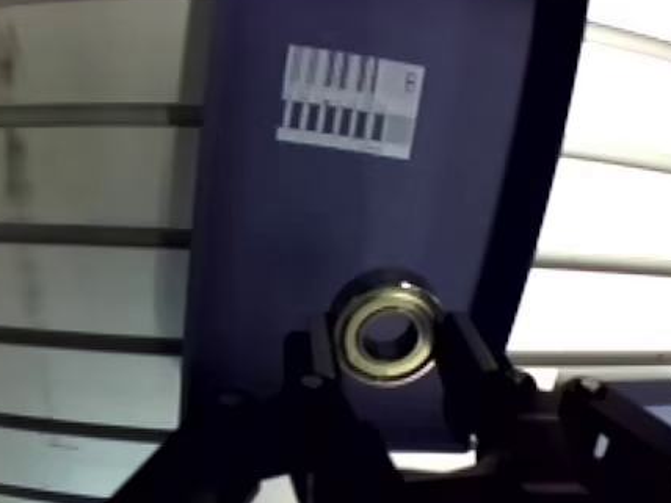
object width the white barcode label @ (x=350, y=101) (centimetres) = 5
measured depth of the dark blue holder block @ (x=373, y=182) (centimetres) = 22
